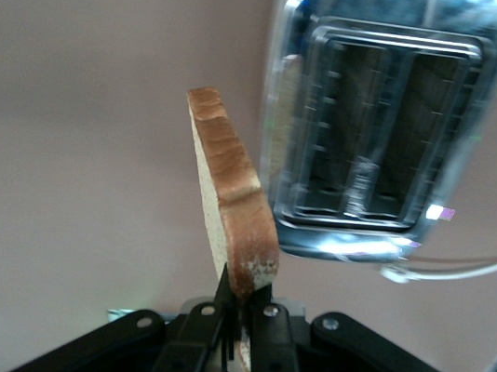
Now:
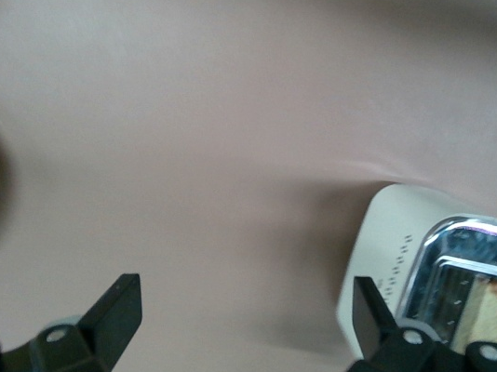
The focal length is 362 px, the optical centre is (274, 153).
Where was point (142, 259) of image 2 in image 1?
[8, 96]
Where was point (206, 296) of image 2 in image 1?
[101, 133]
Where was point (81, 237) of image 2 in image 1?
out of view
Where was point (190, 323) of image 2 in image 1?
[95, 164]
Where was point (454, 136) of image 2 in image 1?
out of view
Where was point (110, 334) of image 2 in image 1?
on the gripper
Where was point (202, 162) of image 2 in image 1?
out of view
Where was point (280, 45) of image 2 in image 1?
out of view
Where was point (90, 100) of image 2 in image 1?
out of view
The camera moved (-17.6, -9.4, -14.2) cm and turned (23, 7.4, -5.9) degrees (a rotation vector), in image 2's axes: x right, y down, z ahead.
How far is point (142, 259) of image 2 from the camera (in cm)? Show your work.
In image 1: (8, 96)
Lens distortion: small
With the camera's turn undone = (8, 96) rotated by (-23, -7.4, 5.9) degrees = (-72, 212)
Disparity in x = -72 - 142 = -214 px
Pixels from centre = -72 - 274 = -346 px
Depth = (focal length * move right - pixels from centre * move ahead) / disparity = (362 * (-17.6) - (-346) * (-14.2)) / (-214) = (-6371.2 - 4913.2) / (-214) = -11284.4 / (-214) = 52.7 cm
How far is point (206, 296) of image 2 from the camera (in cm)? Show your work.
In image 1: (101, 133)
Lens distortion: small
With the camera's turn undone = (101, 133) rotated by (-23, -7.4, 5.9) degrees = (23, 264)
Disparity in x = 23 - 206 = -183 px
Pixels from centre = 23 - 274 = -251 px
Depth = (focal length * move right - pixels from centre * move ahead) / disparity = (362 * (-17.6) - (-251) * (-14.2)) / (-183) = (-6371.2 - 3564.2) / (-183) = -9935.4 / (-183) = 54.3 cm
